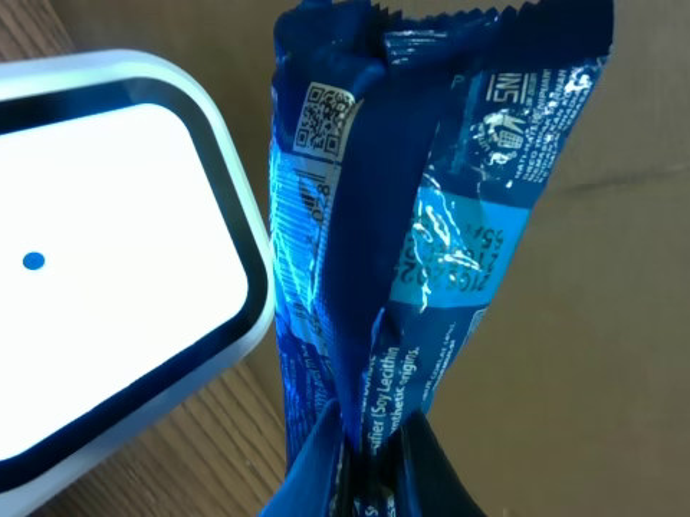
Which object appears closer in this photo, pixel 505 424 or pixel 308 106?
pixel 308 106

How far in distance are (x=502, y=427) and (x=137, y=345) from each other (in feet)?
0.66

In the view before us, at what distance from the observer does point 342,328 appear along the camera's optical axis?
7.5 centimetres

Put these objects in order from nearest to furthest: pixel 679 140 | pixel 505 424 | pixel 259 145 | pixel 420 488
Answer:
1. pixel 420 488
2. pixel 679 140
3. pixel 259 145
4. pixel 505 424

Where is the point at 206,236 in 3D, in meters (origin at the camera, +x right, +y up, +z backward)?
(-0.039, 0.006, -0.133)

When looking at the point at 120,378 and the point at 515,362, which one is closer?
the point at 120,378

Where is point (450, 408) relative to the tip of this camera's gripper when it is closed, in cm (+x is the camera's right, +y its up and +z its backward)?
(5.4, -4.9, -16.2)

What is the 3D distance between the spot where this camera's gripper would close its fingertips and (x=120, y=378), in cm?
6.4

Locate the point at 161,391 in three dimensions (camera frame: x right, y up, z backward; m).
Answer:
(-0.047, -0.034, -0.123)

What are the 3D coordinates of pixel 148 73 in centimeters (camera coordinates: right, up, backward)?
(-5.0, 4.8, -12.3)

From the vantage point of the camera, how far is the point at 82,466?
110mm

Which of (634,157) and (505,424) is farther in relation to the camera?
(505,424)

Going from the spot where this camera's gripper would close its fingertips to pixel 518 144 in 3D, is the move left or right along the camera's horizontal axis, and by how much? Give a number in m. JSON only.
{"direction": "right", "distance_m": 0.019}

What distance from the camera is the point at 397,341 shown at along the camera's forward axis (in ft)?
0.24

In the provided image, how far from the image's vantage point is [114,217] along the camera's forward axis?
0.381 ft

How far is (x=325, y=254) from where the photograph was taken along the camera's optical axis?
7.7 cm

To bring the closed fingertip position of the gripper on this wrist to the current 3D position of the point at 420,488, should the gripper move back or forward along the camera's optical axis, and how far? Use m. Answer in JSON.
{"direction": "back", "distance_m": 0.034}

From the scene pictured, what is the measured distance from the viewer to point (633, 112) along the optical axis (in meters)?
0.16

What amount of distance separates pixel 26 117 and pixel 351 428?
0.10 m

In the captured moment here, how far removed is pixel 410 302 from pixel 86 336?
0.269ft

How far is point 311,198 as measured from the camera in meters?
0.08

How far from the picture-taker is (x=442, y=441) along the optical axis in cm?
27.2

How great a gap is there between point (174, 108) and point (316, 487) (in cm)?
10.4

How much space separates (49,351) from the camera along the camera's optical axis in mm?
106

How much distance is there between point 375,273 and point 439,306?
0.037ft

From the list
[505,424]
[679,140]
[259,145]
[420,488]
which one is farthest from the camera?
[505,424]

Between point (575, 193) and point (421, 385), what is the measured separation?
0.448 feet
